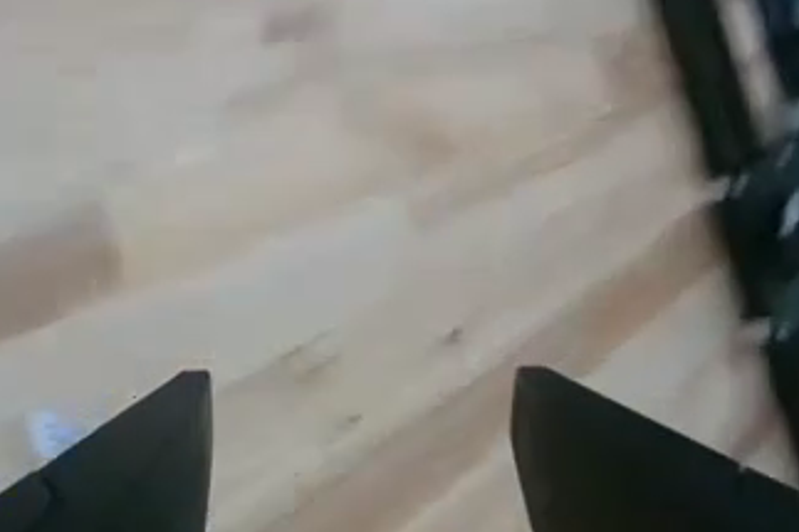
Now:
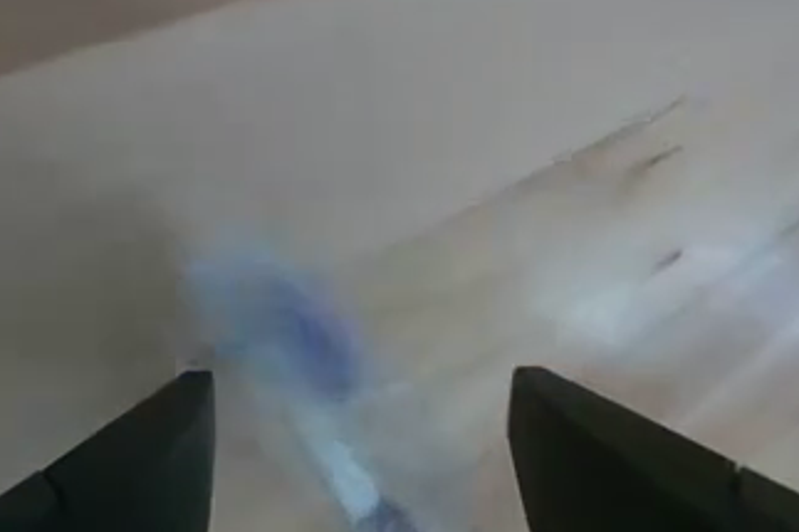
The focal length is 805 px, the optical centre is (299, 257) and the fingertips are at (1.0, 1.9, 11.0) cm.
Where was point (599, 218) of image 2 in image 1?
[291, 400]
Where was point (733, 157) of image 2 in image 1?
[377, 361]
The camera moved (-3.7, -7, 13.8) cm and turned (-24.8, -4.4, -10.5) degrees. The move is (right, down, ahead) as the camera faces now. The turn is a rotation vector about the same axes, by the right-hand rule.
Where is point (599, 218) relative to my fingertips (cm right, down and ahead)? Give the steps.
In image 1: (291, 400)
Lens distortion: small
With the camera's turn undone = (291, 400) rotated by (24.8, 4.4, 10.5) degrees = (360, 49)
Parallax in x = 360 - 599 = -239 px
Pixels from centre = 360 - 299 = 61 px
Depth = (focal length × move right - pixels from centre × move ahead) / parallax = (805 × (-3.7) - 61 × 13.8) / (-239) = (-2978.5 - 841.8) / (-239) = -3820.3 / (-239) = 16.0 cm
Right of the camera = (x - centre x) × depth / focal length = (599 - 299) × 16.0 / 805 = 6.0 cm
Down from the camera = (y - centre y) × depth / focal length = (218 - 257) × 16.0 / 805 = -0.8 cm
From the fingertips = (right, down, depth) - fingertips = (6.0, -0.8, 16.0) - (1.0, 1.9, 11.0) = (5.0, -2.7, 5.0) cm
Would the fingertips close on that exact spot? no
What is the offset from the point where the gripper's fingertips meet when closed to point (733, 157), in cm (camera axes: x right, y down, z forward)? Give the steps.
In image 1: (377, 361)
Lens distortion: small
With the camera's turn undone = (377, 361) rotated by (24.8, 4.4, 10.5) degrees = (457, 25)
Parallax in x = 457 - 733 = -276 px
Pixels from centre = 457 - 299 = 158 px
Depth = (focal length × move right - pixels from centre × move ahead) / parallax = (805 × (-3.7) - 158 × 13.8) / (-276) = (-2978.5 - 2180.4) / (-276) = -5158.9 / (-276) = 18.7 cm
Right of the camera = (x - centre x) × depth / focal length = (733 - 299) × 18.7 / 805 = 10.1 cm
Down from the camera = (y - centre y) × depth / focal length = (157 - 257) × 18.7 / 805 = -2.3 cm
From the fingertips = (right, down, depth) - fingertips = (10.1, -2.3, 18.7) - (1.0, 1.9, 11.0) = (9.1, -4.2, 7.7) cm
Would the fingertips close on that exact spot? no
